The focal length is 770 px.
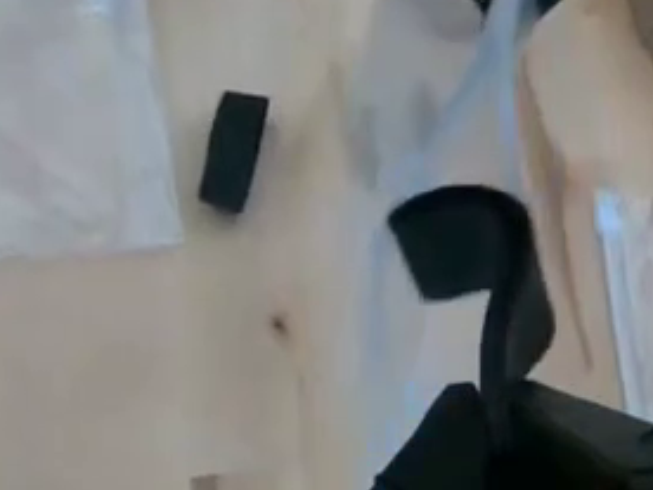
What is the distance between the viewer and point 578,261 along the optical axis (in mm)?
361

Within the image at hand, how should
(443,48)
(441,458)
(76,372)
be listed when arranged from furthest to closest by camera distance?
1. (443,48)
2. (76,372)
3. (441,458)

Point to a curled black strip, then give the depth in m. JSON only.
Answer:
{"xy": [462, 256], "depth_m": 0.123}

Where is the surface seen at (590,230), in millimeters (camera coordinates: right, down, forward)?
(131, -7, 369)

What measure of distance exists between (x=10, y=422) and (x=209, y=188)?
11.9 centimetres

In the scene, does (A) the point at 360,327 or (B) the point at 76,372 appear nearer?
(B) the point at 76,372

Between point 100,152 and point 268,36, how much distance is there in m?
0.100

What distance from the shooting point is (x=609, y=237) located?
0.369 meters

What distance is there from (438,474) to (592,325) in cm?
29.7

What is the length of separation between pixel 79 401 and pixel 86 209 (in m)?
0.080

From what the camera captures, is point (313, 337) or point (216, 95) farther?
point (216, 95)

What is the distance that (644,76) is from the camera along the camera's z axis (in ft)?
1.366

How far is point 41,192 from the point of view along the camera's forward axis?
1.077ft

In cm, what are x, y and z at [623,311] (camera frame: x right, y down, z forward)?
(14.3, 3.2, 35.3)

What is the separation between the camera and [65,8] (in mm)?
366

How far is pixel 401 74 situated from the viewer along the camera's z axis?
1.267ft

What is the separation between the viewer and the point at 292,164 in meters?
0.355

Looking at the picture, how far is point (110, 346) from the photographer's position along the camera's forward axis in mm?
308
